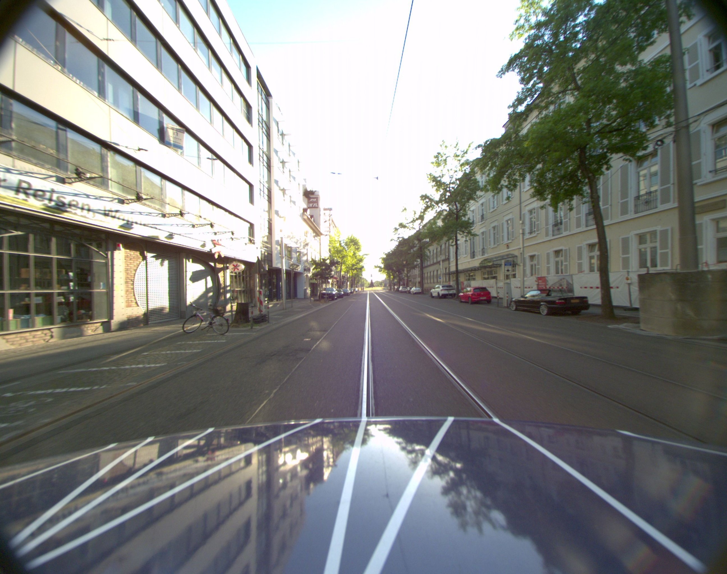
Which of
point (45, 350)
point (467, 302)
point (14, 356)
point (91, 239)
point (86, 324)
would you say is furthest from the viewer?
point (467, 302)

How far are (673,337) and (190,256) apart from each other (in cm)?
1950

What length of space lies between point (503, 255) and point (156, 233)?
2809cm

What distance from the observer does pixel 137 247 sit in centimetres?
1052

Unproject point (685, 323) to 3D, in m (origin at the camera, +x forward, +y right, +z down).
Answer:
(7.16, 8.99, 0.94)

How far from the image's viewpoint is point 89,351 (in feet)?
23.0

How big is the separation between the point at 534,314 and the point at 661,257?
593 cm

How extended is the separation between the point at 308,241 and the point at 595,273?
3266 cm

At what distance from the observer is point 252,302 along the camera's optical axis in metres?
20.7

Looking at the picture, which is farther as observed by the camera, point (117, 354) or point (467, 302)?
point (467, 302)

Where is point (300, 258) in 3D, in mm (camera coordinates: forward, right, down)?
(34572, -8743, -4262)

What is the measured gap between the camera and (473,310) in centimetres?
1612

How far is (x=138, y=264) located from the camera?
10.5 meters

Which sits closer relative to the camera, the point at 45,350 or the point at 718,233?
the point at 45,350

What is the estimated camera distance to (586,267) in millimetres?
16398

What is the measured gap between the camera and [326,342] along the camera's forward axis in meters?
7.75

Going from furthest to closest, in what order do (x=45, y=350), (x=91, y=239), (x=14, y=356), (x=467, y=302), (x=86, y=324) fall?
1. (x=467, y=302)
2. (x=91, y=239)
3. (x=86, y=324)
4. (x=45, y=350)
5. (x=14, y=356)

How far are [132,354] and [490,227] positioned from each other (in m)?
31.4

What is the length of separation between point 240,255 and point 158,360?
41.5 feet

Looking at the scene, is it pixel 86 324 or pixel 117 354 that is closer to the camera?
pixel 117 354

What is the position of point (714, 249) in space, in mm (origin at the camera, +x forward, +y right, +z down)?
(10396, 14228, -1626)

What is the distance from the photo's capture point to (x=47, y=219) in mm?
7108

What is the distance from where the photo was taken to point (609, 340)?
7343 millimetres
